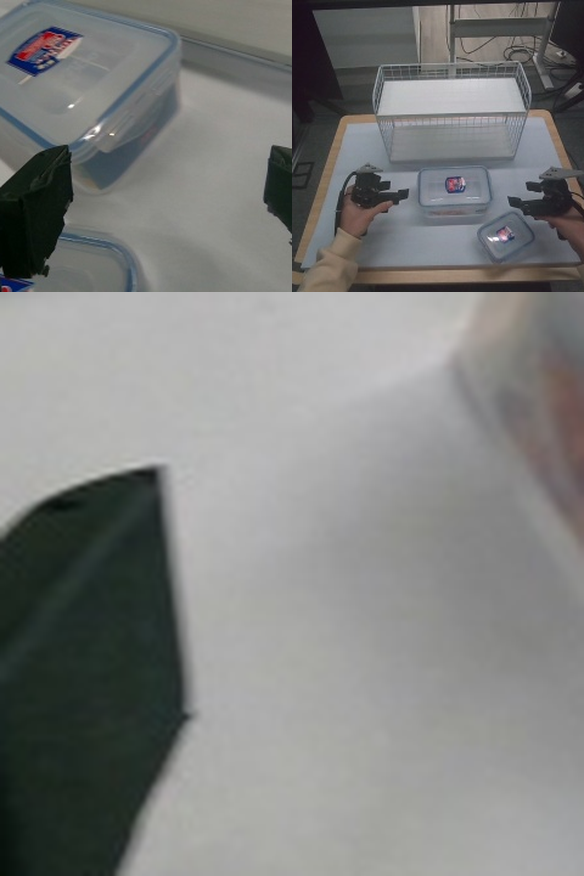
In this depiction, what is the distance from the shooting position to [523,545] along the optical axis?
0.631 ft

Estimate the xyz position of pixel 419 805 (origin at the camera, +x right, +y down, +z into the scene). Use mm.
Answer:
(20, 33, 170)

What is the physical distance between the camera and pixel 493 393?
199 millimetres

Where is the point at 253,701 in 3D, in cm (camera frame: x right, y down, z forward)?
(-0.5, 1.8, 17.3)

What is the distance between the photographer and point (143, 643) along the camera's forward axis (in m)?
0.099

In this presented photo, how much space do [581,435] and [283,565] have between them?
5.2 cm

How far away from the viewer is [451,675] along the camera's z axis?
0.180 metres

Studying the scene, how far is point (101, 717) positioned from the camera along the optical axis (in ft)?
0.295

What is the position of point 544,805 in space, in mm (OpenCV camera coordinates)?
(40, 35, 173)

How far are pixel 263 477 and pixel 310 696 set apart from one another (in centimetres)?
3.9

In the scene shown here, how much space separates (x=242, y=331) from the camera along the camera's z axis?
7.98 inches

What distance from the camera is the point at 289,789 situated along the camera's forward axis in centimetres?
16.8

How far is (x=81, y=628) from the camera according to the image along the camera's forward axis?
0.284ft

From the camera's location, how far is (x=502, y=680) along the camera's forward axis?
181 mm
